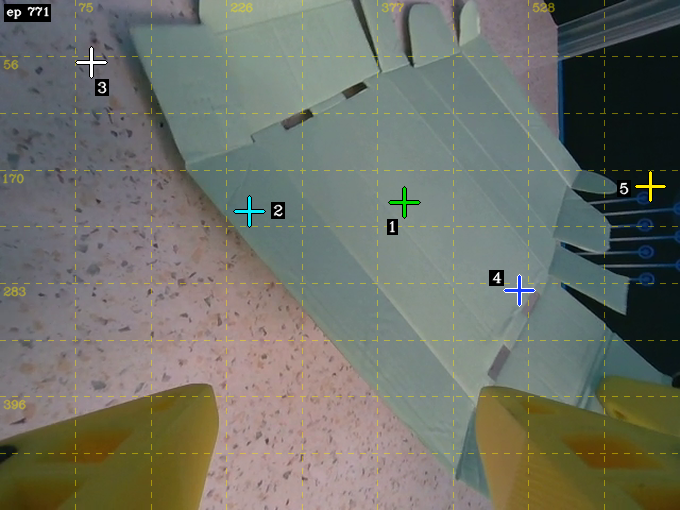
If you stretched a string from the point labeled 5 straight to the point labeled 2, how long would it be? Roughly 60.9 cm.
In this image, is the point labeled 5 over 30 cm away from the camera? yes
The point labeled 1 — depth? Depth: 21.0 cm.
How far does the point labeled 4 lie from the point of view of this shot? Close to 22.9 cm.
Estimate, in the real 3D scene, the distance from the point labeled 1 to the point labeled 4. They're about 8.3 cm apart.
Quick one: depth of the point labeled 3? Looks like 12.6 cm.
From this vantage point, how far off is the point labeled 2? It's 15.5 cm away.
